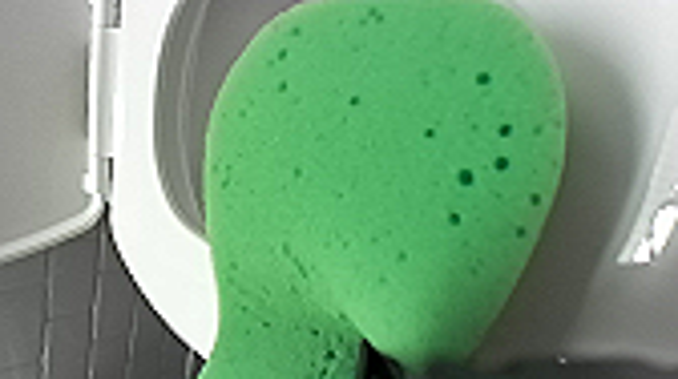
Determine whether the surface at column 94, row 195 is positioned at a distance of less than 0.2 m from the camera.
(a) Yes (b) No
b
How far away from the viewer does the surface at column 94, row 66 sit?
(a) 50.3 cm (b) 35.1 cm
b
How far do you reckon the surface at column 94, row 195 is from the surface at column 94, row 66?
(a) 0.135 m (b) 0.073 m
a
